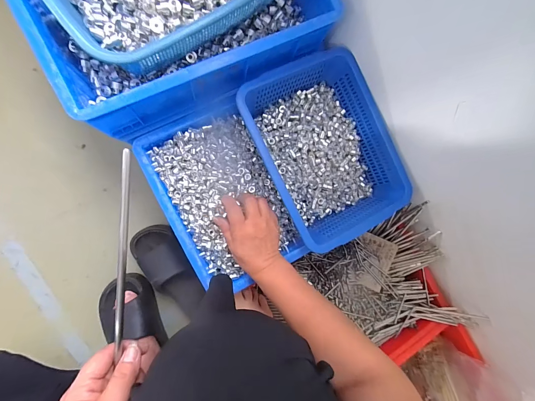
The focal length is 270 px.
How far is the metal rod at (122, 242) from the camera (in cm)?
27.2
